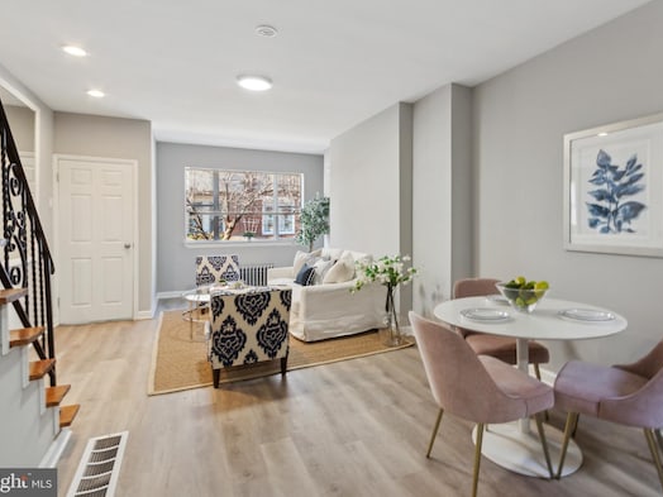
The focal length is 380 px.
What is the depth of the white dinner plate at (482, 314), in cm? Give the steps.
Edges: (461, 313), (510, 316)
Physical size ≈ 26.8 cm
Apparent size = √((510 − 461)² + (316 − 313)²) = 49 px
Distance from the camera = focal length × physical size / apparent size = 380 × 26.8 / 49 = 207.8 cm
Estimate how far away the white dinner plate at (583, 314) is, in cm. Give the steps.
Edges: (559, 313), (615, 317)
Physical size ≈ 30.2 cm
Apparent size = √((615 − 559)² + (317 − 313)²) = 56 px
Distance from the camera = focal length × physical size / apparent size = 380 × 30.2 / 56 = 204.9 cm
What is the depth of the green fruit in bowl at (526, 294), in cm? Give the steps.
Edges: (497, 287), (549, 287)
Physical size ≈ 29.2 cm
Apparent size = 549 − 497 = 52 px
Distance from the camera = focal length × physical size / apparent size = 380 × 29.2 / 52 = 213.4 cm
